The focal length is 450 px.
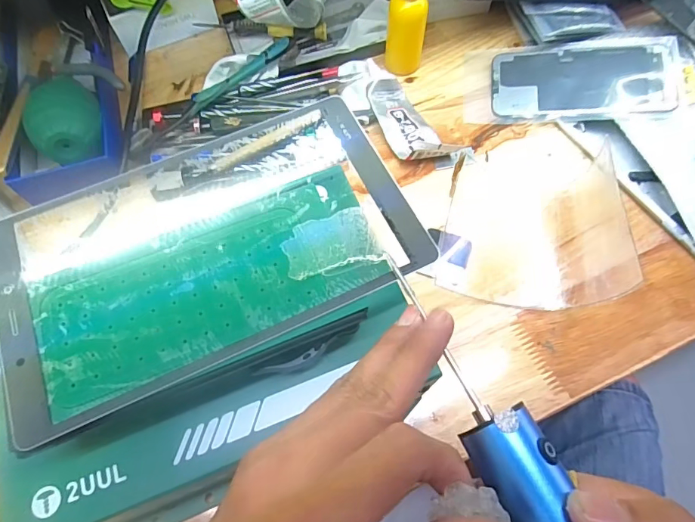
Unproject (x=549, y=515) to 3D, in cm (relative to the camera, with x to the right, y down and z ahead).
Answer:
(7.3, 9.2, 16.4)

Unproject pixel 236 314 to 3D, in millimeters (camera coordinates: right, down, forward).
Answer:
(-53, 25, 211)

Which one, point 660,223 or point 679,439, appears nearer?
point 660,223

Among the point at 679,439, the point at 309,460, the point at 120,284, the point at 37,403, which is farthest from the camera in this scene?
the point at 679,439

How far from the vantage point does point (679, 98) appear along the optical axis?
1.310 ft

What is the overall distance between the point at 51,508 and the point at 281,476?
14.8 cm

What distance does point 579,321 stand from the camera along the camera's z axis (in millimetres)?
344

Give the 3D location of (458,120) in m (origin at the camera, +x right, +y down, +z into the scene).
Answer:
(0.104, -0.132, 0.424)

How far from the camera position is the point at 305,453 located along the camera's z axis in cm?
15.2

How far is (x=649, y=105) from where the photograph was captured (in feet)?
1.320

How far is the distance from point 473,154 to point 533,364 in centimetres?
18.9

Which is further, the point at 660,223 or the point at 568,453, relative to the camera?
the point at 568,453

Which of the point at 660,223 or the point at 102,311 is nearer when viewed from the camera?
the point at 102,311

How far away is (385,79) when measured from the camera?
42.1 centimetres

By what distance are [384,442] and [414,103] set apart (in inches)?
14.09

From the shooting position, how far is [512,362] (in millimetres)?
337

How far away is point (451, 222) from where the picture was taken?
0.376 metres

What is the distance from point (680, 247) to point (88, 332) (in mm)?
423

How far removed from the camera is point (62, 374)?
19.8 cm

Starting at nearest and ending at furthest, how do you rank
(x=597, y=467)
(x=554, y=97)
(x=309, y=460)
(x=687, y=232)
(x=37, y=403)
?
(x=309, y=460) < (x=37, y=403) < (x=687, y=232) < (x=554, y=97) < (x=597, y=467)

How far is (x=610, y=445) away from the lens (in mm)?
490

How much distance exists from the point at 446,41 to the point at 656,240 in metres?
0.275

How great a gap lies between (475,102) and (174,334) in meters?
0.355
